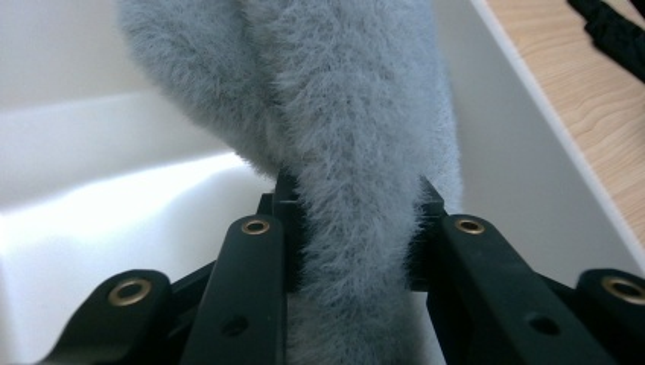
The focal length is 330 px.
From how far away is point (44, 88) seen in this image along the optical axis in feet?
0.61

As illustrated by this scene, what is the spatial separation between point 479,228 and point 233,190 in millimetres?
165

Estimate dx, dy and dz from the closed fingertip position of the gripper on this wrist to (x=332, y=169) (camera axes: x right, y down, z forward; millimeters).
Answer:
(-8, -10, -34)

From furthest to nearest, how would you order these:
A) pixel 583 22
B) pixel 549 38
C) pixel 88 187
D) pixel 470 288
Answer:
1. pixel 583 22
2. pixel 549 38
3. pixel 88 187
4. pixel 470 288

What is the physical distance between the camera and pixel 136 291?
0.06 metres

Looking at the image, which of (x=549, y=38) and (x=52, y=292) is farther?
(x=549, y=38)

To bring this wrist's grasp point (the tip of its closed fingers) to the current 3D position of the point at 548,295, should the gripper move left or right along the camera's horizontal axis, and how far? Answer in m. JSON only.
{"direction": "right", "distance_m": 0.029}

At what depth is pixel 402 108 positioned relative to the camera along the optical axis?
0.265ft

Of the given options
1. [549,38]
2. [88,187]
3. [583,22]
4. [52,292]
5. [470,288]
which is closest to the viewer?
[470,288]

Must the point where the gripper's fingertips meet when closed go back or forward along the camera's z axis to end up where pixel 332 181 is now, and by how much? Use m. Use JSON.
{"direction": "back", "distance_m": 0.034}

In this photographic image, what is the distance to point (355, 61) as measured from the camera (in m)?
0.08

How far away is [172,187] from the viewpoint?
0.20 meters

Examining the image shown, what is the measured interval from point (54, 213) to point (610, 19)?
0.63 metres

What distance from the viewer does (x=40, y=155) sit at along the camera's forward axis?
0.600 feet

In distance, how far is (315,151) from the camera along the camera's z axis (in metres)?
0.08

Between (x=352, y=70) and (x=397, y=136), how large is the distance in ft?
0.06

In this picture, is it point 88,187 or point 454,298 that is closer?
point 454,298

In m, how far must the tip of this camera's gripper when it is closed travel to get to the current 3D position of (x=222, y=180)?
0.12

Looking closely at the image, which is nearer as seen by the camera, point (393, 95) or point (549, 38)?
point (393, 95)

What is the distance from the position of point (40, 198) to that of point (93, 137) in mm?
43

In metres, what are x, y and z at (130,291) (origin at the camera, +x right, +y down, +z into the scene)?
(-0.036, 0.020, 0.061)

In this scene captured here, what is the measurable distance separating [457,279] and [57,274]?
0.637 ft

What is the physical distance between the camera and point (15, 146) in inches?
7.11

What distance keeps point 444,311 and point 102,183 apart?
0.19 meters

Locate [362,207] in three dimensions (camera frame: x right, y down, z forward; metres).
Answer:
(0.010, 0.006, 0.078)

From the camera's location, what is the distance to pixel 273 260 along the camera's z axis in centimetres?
6.5

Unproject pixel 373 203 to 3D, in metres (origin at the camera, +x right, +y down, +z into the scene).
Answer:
(0.012, 0.005, 0.079)
